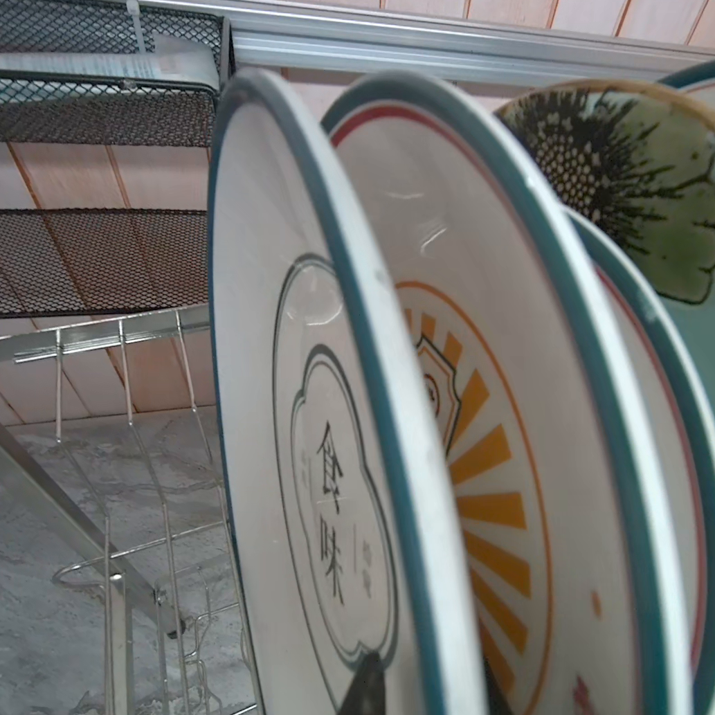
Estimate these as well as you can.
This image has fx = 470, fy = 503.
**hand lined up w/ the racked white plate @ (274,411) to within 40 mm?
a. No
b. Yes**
a

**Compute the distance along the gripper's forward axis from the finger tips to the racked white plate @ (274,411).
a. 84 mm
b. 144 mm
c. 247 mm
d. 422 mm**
a

